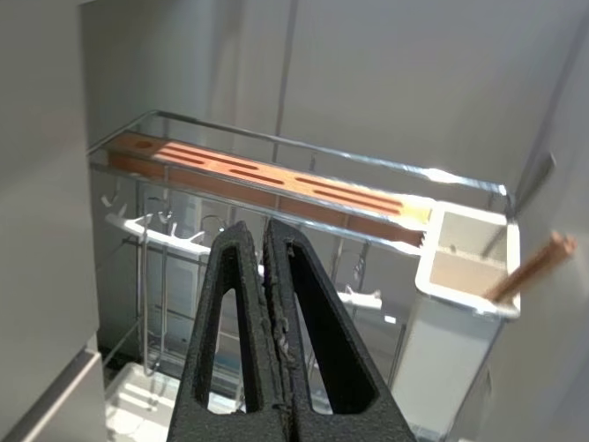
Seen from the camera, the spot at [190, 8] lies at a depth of 68.1 cm.
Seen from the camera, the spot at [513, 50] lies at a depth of 70.4 cm.
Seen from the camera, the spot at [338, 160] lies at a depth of 82.0 cm.
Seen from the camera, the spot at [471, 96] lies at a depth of 73.9 cm.
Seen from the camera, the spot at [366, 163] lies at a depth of 81.3 cm.
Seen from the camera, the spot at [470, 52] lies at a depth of 71.5 cm.
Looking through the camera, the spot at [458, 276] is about 52.9 cm away.
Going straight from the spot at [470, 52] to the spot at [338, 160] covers 20.8 cm.
